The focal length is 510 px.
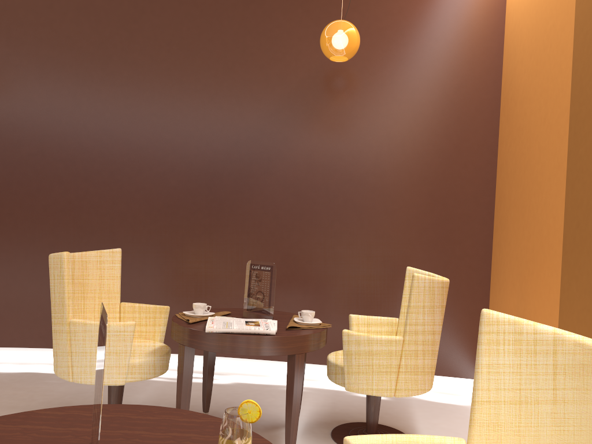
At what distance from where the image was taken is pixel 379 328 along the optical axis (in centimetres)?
336

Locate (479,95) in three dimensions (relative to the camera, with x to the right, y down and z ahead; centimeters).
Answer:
(151, -104, 422)

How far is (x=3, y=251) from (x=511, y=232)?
13.0 ft

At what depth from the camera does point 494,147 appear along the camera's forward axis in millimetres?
4190

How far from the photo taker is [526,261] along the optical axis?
3247 mm

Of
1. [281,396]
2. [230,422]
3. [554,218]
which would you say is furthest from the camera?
[281,396]

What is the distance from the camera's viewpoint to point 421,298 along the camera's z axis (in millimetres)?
2703

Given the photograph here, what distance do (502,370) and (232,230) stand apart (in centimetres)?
326

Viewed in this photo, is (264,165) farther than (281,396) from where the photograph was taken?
Yes

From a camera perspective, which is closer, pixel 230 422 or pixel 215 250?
pixel 230 422

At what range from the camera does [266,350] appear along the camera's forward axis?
248 centimetres

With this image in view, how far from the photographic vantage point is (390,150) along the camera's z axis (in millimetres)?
4297

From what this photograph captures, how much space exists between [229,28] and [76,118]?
1504mm

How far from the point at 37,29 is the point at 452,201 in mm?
3726

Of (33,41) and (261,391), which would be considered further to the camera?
(33,41)

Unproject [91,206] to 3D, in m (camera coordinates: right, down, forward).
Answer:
(-1.72, -0.13, 4.32)

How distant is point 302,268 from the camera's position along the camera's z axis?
434cm

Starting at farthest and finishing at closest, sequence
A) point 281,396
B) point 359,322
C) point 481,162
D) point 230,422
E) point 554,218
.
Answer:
point 481,162 > point 281,396 > point 359,322 > point 554,218 > point 230,422

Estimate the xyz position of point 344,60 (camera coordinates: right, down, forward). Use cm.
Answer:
(37, -122, 388)

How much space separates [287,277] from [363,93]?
1.68m

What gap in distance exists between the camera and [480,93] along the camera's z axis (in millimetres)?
4218

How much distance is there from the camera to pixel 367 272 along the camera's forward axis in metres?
4.29

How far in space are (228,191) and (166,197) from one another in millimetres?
529
